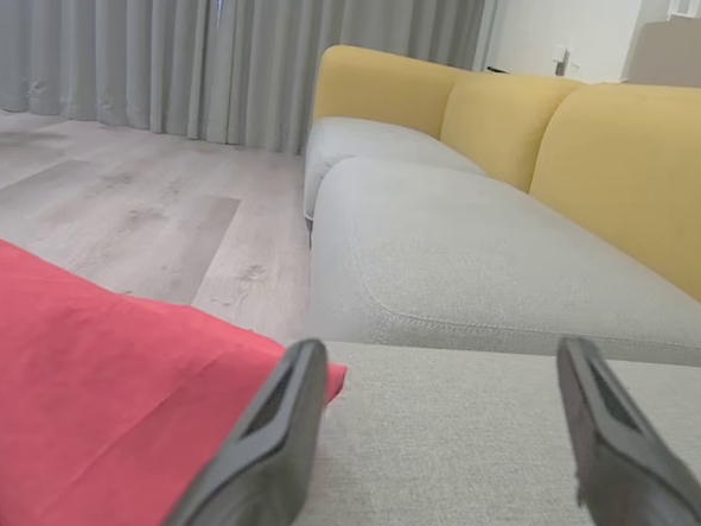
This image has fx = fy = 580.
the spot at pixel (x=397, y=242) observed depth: 83 cm
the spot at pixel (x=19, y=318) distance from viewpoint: 21 cm
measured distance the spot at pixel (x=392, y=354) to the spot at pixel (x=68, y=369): 27 cm
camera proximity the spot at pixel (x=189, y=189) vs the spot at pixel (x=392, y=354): The spot at pixel (x=392, y=354)
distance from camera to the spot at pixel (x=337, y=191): 126 cm
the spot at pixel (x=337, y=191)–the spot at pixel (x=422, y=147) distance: 88 cm
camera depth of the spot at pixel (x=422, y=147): 206 cm
